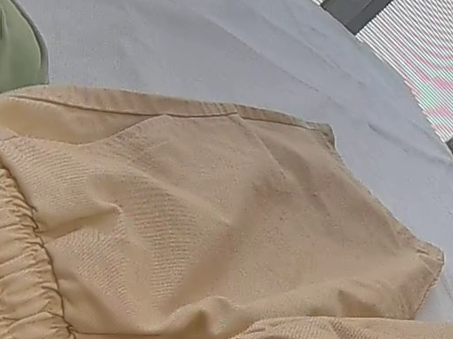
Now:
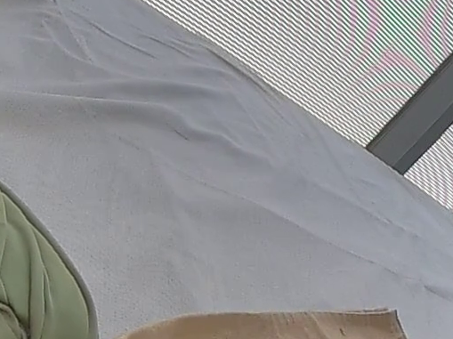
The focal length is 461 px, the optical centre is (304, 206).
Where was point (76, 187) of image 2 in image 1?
out of view
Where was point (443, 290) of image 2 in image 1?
[385, 133]
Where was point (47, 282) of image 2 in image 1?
[3, 16]
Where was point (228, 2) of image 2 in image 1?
out of view
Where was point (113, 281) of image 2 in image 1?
[63, 47]
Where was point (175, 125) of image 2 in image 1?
out of view
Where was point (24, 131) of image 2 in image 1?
out of view
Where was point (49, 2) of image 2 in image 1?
out of view
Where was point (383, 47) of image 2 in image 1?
out of view
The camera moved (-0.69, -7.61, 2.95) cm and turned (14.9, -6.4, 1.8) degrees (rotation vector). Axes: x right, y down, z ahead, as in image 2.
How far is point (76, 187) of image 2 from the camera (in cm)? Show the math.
In image 1: out of view, so can't triangulate
Depth by eye ≈ 33.5 cm
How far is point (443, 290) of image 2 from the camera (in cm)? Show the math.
In image 1: (385, 133)
Lens distortion: too large to triangulate
Depth by eye ≈ 82.6 cm
